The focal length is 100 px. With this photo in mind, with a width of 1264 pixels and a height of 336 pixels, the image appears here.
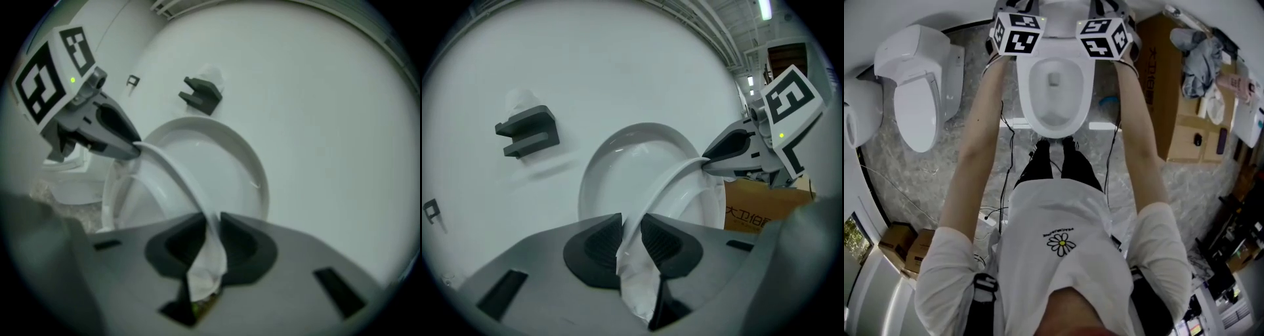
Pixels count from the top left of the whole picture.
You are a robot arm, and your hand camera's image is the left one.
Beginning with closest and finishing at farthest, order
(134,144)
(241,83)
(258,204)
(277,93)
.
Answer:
(134,144)
(258,204)
(277,93)
(241,83)

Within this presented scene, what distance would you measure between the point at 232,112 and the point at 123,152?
0.373 m

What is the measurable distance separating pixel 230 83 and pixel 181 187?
1.513ft

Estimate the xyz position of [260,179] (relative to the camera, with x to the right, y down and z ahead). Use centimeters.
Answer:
(8.3, 2.4, 16.2)

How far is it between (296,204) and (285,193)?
6.0cm

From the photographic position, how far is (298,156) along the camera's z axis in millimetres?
269

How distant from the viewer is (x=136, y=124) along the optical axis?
0.665 m

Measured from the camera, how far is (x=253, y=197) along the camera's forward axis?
173 millimetres

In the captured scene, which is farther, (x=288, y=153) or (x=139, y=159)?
(x=288, y=153)

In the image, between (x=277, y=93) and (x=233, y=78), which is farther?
(x=233, y=78)

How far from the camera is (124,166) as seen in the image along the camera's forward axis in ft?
0.480

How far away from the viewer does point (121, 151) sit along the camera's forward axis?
0.106 meters

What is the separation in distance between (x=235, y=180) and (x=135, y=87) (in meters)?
1.389

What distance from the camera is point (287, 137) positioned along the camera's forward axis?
0.924 ft

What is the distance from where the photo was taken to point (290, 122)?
274 millimetres

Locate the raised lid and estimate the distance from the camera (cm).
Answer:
(226,165), 19.7 cm

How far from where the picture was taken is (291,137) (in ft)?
0.906

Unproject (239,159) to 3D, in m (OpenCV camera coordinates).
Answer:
(0.051, -0.011, 0.187)
